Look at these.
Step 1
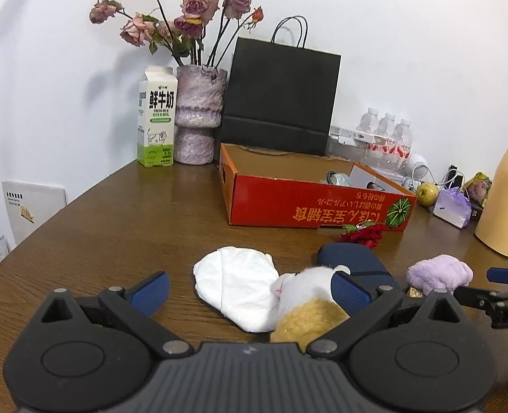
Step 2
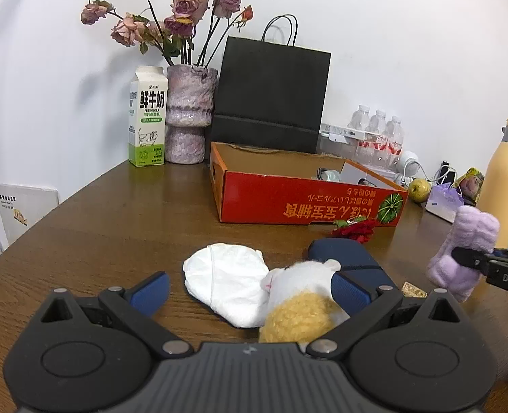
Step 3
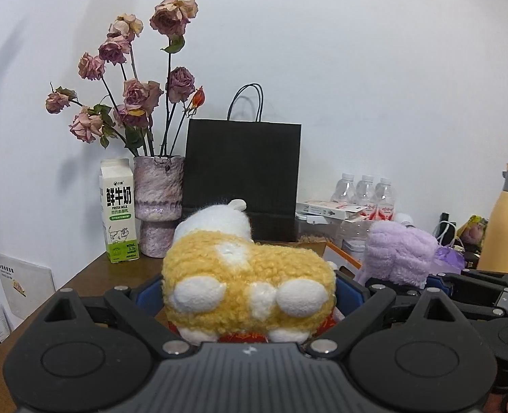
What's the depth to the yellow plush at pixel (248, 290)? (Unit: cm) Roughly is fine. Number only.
10
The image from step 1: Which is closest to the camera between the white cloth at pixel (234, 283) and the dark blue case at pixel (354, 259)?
white cloth
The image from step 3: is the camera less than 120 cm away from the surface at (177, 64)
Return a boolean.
true
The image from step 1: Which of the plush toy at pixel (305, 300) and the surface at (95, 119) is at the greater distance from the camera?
surface at (95, 119)
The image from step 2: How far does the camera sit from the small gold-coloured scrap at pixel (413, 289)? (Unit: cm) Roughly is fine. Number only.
22
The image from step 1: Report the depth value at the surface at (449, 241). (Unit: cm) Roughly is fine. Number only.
40
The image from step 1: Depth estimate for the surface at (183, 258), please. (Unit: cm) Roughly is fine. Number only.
26
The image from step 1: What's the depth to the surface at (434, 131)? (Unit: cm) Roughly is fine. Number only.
68
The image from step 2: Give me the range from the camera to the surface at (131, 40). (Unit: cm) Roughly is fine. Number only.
38
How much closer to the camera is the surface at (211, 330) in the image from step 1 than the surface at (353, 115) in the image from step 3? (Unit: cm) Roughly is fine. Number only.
46
